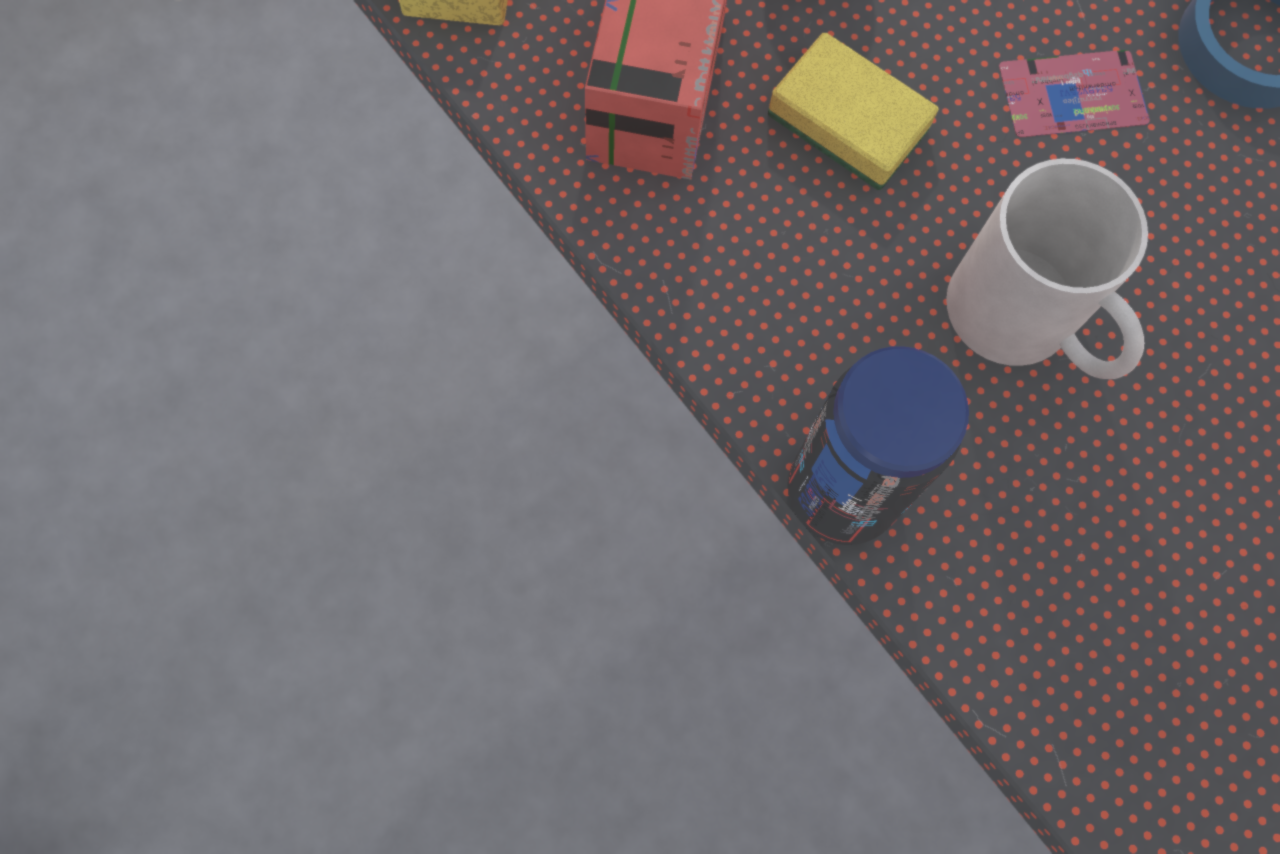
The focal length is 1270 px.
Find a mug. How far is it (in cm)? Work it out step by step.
Pixel: (1065, 247)
Opposite edges: (1039, 361), (1068, 159)
Span in the image = √((1068 − 1039)² + (361 − 159)²) = 204 px
Actual span ≈ 11.9 cm
Depth = focal length × actual span / span in the image = 1270 × 11.9 / 204 = 74.1 cm
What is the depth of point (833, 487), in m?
0.620
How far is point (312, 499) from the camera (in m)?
1.667
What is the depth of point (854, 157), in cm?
76.1
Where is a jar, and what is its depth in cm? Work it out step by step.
Pixel: (877, 444)
Opposite edges: (827, 398), (922, 491)
Span in the image = √((922 − 827)² + (491 − 398)²) = 133 px
Actual span ≈ 6.1 cm
Depth = focal length × actual span / span in the image = 1270 × 6.1 / 133 = 58.2 cm
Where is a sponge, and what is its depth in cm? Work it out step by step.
Pixel: (851, 110)
Opposite edges: (791, 69), (911, 151)
Span in the image = √((911 − 791)² + (151 − 69)²) = 145 px
Actual span ≈ 8.8 cm
Depth = focal length × actual span / span in the image = 1270 × 8.8 / 145 = 77.1 cm
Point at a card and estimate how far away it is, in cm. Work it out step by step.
Pixel: (1073, 93)
Opposite edges: (1007, 99), (1139, 86)
Span in the image = √((1139 − 1007)² + (99 − 86)²) = 133 px
Actual span ≈ 8.5 cm
Depth = focal length × actual span / span in the image = 1270 × 8.5 / 133 = 81.2 cm
